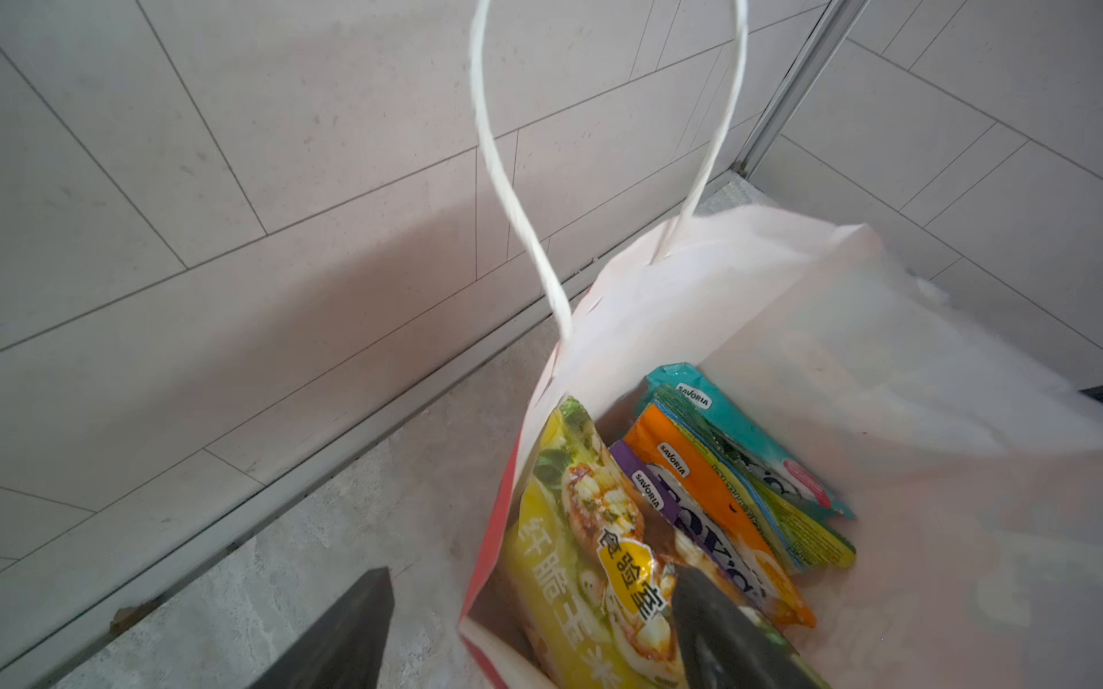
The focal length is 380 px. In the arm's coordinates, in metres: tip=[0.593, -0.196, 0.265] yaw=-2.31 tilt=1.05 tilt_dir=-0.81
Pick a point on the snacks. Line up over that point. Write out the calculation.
Snacks: at (705, 484)
Spot straight below the gripper: (498, 610)
Offset right in the image ≈ 0.130 m
Offset up in the image ≈ 0.064 m
Image right, in the arm's axes = (cos(yaw), sin(yaw)) = (cos(-2.31), sin(-2.31)) = (-0.674, -0.739)
Image up, in the arm's axes = (-sin(yaw), cos(yaw)) = (0.739, -0.674)
Move = offset right × image right + offset up × image up = 0.130 × (-0.674, -0.739) + 0.064 × (0.739, -0.674) = (-0.040, -0.139) m
Goal = tip + move = (0.593, -0.196) + (-0.040, -0.139) = (0.553, -0.335) m
Distance to move = √((-0.040)² + (-0.139)²) = 0.145 m
Lined up before moving (within 0.02 m)? 0.145 ≥ 0.02, so no
